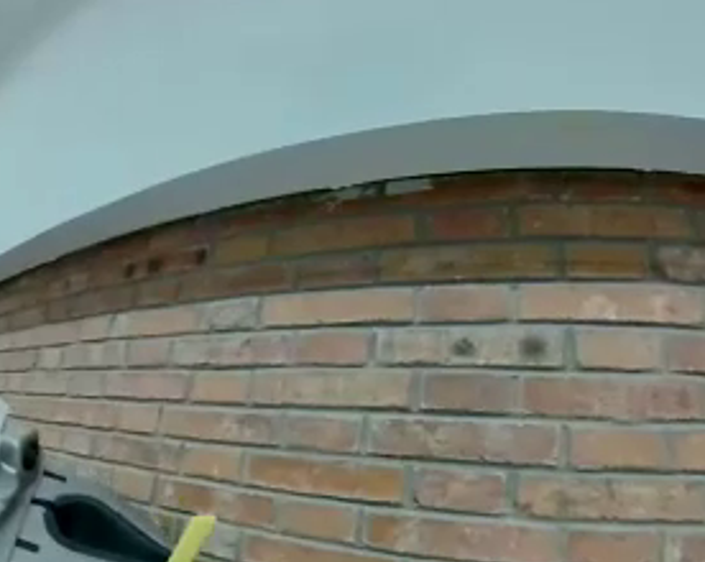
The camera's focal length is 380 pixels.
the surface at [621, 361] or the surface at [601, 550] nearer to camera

surface at [601, 550]

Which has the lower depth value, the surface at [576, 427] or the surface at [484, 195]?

surface at [576, 427]

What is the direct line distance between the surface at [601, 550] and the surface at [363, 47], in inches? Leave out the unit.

28.4

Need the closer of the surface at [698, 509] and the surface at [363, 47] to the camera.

surface at [698, 509]

